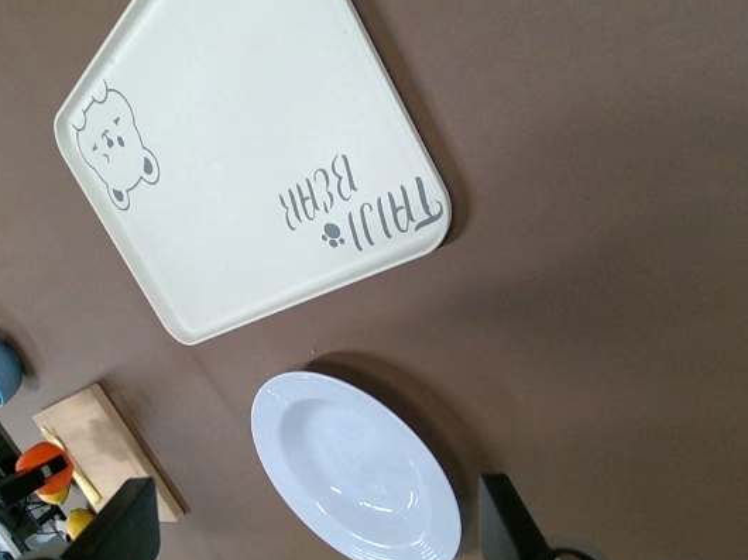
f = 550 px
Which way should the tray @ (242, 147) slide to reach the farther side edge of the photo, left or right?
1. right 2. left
1. right
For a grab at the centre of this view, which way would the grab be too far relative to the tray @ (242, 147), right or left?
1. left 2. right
2. right
